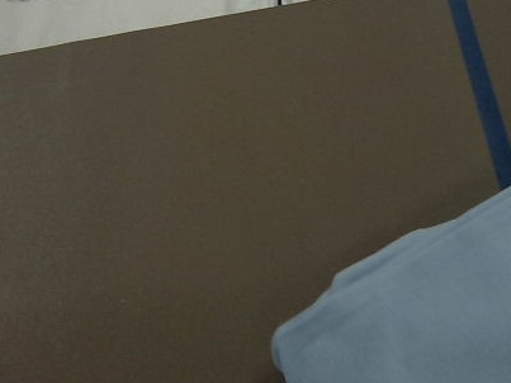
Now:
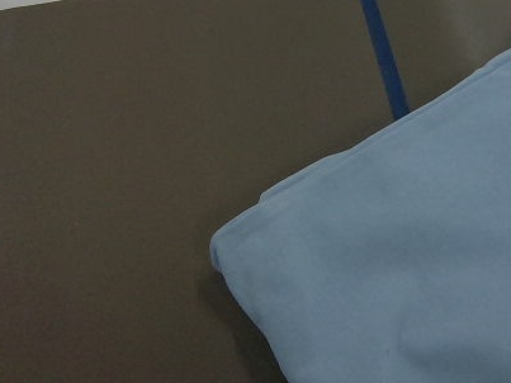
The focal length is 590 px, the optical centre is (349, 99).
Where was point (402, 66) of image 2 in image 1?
[508, 114]
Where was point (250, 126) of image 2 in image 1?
[323, 186]
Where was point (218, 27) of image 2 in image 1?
[288, 63]
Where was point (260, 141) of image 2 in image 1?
[335, 206]
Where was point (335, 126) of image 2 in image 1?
[425, 189]
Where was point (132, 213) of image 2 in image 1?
[184, 292]
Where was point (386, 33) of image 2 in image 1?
[487, 71]
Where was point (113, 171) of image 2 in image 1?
[165, 238]
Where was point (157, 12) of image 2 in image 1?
[222, 45]
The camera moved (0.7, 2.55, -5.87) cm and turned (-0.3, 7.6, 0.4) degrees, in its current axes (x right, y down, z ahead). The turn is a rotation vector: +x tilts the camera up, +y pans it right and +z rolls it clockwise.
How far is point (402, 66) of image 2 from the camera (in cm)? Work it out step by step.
Same point in image 1: (508, 114)
Lens distortion: small
Without the rotation = (508, 114) rotated by (0.3, -7.6, -0.4) degrees = (427, 110)
Disparity in y = 110 − 66 = 44 px
Pixels from centre = 110 − 99 = 11 px
Depth = (focal length × move down − pixels from centre × move ahead) ÷ disparity = (590 × 2.55 − 11 × (-5.87)) ÷ 44 = (1504.5 − (-64.57)) ÷ 44 = 1569.07 ÷ 44 = 35.7 cm
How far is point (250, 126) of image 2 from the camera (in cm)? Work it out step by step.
Same point in image 1: (323, 186)
Lens distortion: small
Without the rotation = (323, 186) rotated by (0.3, -7.6, -0.4) degrees = (244, 185)
Disparity in y = 185 − 126 = 59 px
Pixels from centre = 185 − 99 = 86 px
Depth = (focal length × move down − pixels from centre × move ahead) ÷ disparity = (590 × 2.55 − 86 × (-5.87)) ÷ 59 = (1504.5 − (-504.82)) ÷ 59 = 2009.32 ÷ 59 = 34.1 cm
